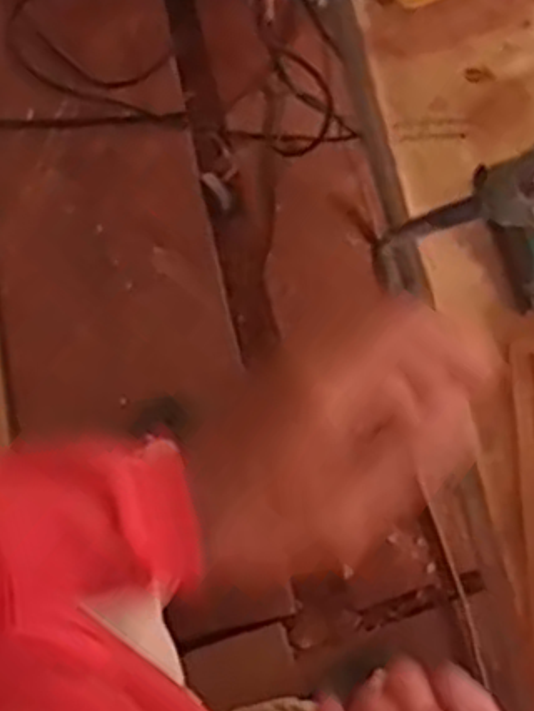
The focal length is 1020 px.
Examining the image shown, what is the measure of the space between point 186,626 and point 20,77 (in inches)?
35.58

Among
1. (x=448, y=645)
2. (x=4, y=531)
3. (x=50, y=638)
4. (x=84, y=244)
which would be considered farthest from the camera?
(x=84, y=244)

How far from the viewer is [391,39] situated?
754mm

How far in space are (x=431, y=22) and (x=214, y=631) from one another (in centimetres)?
88.9

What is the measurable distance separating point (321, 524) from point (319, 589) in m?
1.025

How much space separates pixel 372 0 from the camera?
2.456 feet

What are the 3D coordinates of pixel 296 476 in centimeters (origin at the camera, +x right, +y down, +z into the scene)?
(1.2, 4.8, 40.9)

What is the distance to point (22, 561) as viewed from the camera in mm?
390

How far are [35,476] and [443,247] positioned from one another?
0.382m

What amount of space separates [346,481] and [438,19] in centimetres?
46.9

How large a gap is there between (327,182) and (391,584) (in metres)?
0.575

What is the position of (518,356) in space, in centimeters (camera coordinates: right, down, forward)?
(17.2, 0.0, 68.9)

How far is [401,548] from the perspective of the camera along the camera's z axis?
1403mm

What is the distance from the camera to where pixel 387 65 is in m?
0.753

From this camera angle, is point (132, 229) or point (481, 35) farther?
point (132, 229)

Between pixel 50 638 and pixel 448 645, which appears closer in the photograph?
pixel 50 638

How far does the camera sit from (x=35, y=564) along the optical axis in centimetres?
38.8

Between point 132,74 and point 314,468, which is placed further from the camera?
point 132,74

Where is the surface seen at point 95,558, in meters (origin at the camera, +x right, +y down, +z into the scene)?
(-0.063, 0.075, 0.388)

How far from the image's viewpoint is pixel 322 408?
0.404 metres

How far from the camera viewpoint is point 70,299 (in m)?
1.582

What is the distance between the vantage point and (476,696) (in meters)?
0.514

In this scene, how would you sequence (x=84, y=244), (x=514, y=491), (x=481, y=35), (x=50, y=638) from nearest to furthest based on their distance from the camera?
(x=50, y=638) → (x=514, y=491) → (x=481, y=35) → (x=84, y=244)
